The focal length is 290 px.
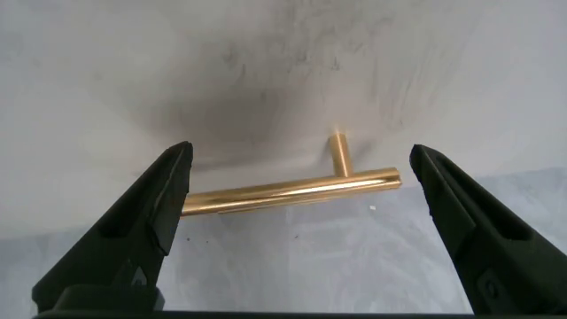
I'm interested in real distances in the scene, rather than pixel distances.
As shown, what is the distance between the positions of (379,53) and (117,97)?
15.4 centimetres

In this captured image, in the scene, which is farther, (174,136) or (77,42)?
(174,136)

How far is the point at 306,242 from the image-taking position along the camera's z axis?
596 millimetres

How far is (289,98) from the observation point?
0.192 meters

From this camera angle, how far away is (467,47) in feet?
0.553

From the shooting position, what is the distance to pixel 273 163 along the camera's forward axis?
0.291 m

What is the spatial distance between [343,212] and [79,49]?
1.817 feet

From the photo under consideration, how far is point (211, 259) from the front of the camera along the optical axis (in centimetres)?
60.2

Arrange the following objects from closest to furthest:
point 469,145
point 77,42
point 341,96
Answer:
1. point 77,42
2. point 341,96
3. point 469,145

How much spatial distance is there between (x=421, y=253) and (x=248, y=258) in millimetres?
347

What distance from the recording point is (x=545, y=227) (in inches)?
22.55

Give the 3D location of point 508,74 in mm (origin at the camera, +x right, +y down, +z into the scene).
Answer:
(159, -60, 201)

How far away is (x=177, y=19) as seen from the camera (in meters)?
0.127

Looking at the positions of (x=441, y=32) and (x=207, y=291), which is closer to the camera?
(x=441, y=32)

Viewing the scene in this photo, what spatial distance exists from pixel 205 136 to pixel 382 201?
1.604 ft

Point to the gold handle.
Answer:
(292,188)

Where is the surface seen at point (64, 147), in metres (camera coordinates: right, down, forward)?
(-0.164, -0.010, 0.215)

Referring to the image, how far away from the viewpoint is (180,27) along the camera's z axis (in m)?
0.131
